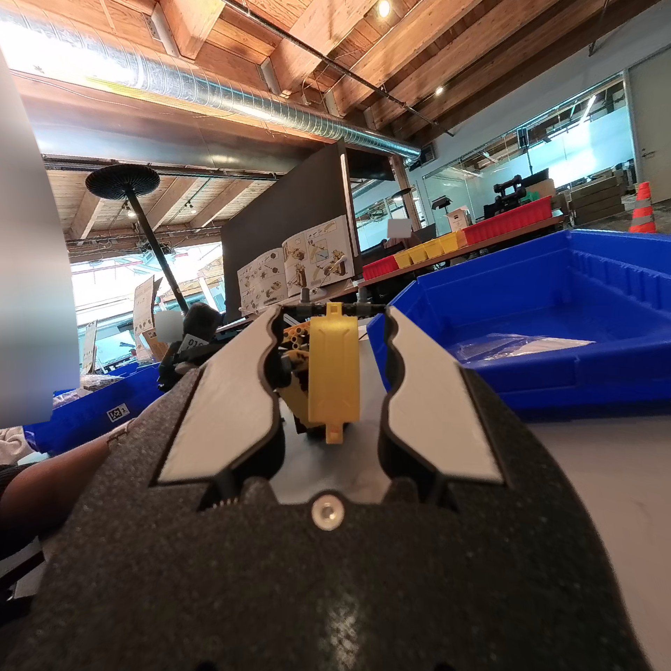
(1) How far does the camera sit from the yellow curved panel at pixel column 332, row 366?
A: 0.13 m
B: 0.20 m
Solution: A
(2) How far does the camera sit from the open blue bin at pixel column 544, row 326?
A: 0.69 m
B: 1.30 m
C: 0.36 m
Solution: C
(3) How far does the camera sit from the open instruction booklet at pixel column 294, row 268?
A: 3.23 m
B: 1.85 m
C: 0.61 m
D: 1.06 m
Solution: C
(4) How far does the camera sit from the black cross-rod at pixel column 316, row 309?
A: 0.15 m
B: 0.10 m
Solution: A
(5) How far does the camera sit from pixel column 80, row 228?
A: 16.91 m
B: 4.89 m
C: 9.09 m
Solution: B
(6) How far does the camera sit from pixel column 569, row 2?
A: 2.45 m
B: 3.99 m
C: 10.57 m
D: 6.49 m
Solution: B
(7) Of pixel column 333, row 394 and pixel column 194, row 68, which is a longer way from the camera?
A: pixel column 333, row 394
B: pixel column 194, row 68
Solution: B
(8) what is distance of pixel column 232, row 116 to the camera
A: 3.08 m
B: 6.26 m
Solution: A
